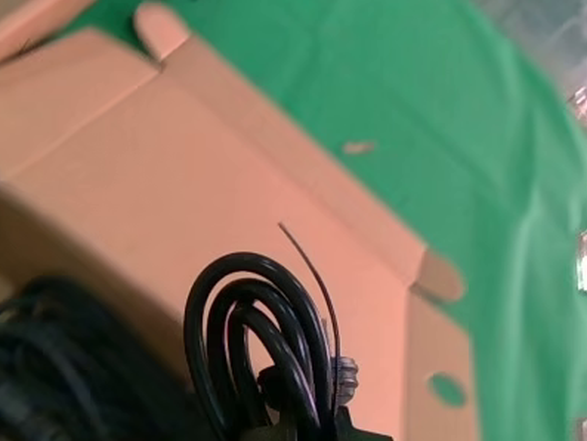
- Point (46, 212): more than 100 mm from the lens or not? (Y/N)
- Y.
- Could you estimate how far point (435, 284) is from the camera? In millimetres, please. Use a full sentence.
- The camera sees point (435, 284) at a depth of 434 mm.
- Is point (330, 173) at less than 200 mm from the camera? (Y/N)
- N.
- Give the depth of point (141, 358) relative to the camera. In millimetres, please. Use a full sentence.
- Looking through the camera, point (141, 358) is about 253 mm away.
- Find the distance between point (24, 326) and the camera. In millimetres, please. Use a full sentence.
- Along the camera's viewing axis, point (24, 326) is 233 mm out.
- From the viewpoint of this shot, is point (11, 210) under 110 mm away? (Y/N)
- N.
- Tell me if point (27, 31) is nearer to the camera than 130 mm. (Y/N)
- N.
